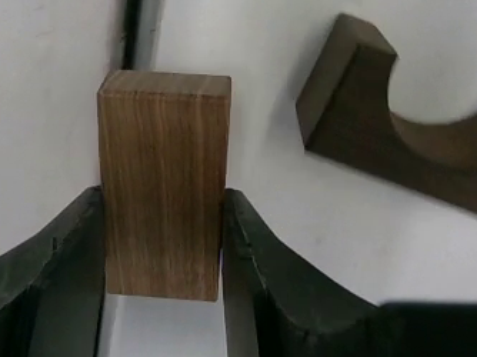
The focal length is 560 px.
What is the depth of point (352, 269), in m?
0.182
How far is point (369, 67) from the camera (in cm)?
12.6
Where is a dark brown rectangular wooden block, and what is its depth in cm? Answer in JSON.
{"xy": [164, 120], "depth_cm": 12.8}
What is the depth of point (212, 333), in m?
0.200
